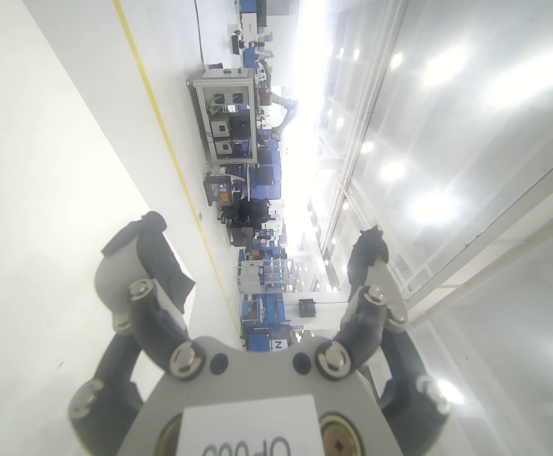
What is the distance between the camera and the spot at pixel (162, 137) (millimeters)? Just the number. 2014
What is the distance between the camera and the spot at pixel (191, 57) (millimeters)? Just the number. 2814
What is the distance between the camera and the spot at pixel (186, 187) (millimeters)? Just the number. 2533
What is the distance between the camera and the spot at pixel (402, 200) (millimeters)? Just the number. 4652
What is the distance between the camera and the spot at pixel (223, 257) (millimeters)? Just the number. 4431
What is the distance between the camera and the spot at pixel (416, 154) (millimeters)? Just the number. 4062
